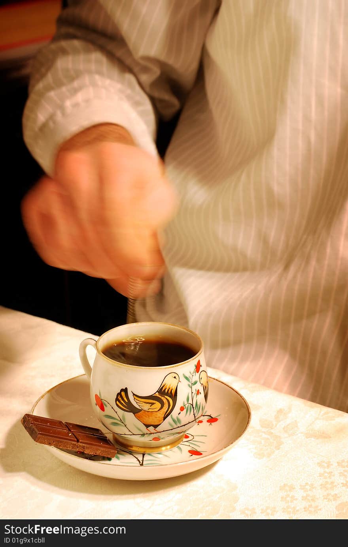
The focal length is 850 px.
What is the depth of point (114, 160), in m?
0.61
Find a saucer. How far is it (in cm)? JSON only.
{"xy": [155, 464], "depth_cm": 50.9}
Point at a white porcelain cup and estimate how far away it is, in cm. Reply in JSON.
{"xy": [147, 388], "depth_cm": 50.5}
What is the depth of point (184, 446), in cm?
53.4
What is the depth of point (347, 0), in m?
0.66
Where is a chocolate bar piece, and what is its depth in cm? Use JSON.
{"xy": [68, 436], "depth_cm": 50.1}
